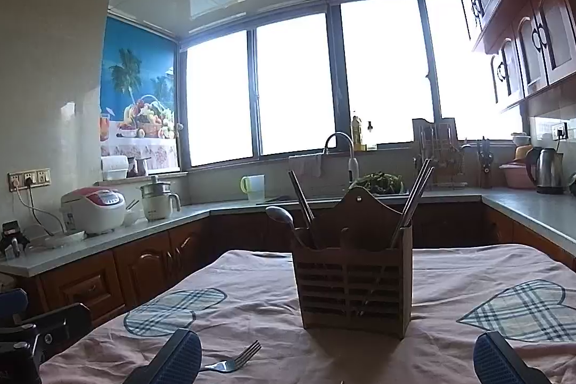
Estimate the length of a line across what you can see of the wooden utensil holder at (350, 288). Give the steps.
Actual size: about 18.7 cm
Edges: (351, 189), (351, 329)
Apparent size = 329 - 189 = 140 px
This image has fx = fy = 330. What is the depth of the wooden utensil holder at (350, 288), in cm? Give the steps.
Depth = focal length * actual size / apparent size = 330 * 18.7 / 140 = 44.1 cm
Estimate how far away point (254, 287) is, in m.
0.61
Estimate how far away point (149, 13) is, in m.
1.70
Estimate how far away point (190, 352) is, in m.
0.10
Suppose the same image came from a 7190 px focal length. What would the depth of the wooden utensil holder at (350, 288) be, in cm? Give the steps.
Depth = focal length * actual size / apparent size = 7190 * 18.7 / 140 = 960.4 cm
